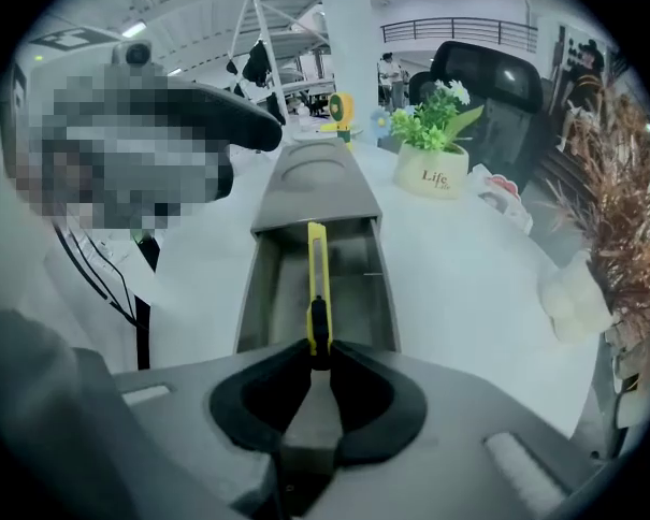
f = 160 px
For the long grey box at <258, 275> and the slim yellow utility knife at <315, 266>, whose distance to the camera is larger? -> the long grey box
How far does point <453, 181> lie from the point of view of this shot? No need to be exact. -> 199 mm
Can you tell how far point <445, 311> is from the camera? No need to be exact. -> 136 mm
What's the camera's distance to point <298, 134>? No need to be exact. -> 988 mm
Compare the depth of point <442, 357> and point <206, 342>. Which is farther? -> point <206, 342>
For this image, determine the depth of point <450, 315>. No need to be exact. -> 133 mm
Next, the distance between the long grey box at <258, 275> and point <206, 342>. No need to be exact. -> 102 mm
